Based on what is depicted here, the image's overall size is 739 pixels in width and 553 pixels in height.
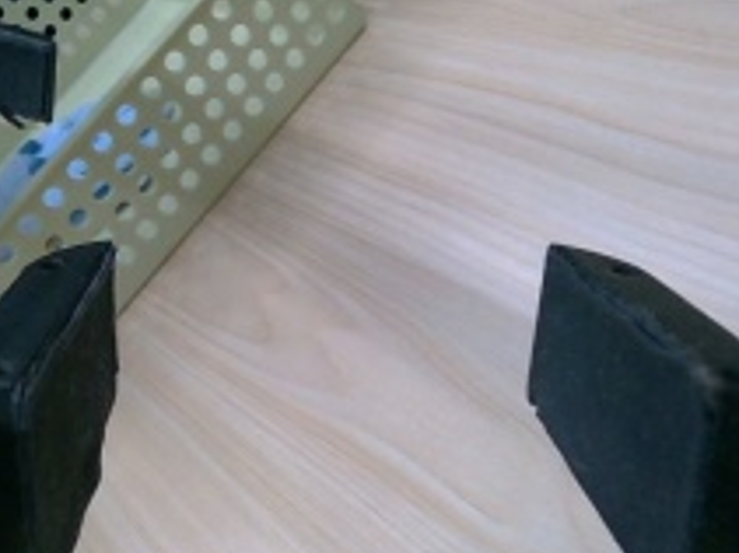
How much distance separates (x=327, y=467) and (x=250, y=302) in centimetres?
8.3

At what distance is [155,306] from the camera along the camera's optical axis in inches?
13.29

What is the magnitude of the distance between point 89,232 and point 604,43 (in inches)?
8.68

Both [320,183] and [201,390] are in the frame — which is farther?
[320,183]

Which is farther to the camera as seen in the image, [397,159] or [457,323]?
[397,159]

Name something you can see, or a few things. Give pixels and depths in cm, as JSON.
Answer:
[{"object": "basket", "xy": [211, 12], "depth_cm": 30.5}]

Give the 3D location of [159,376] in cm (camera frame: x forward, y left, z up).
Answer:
(31.5, 8.9, -4.2)

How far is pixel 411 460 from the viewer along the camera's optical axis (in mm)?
251

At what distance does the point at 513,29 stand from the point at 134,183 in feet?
0.571

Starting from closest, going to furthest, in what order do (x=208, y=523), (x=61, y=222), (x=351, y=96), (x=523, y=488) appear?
1. (x=523, y=488)
2. (x=208, y=523)
3. (x=61, y=222)
4. (x=351, y=96)

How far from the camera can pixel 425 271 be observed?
28.6 centimetres

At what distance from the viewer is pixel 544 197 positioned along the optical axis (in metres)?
0.281

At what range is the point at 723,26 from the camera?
0.287 metres

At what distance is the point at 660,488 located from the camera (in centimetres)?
7.8

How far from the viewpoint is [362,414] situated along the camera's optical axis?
0.876ft

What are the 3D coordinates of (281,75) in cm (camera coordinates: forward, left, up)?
(34.8, 4.1, 9.4)

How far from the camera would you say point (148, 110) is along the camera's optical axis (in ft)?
0.996

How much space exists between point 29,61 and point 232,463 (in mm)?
158
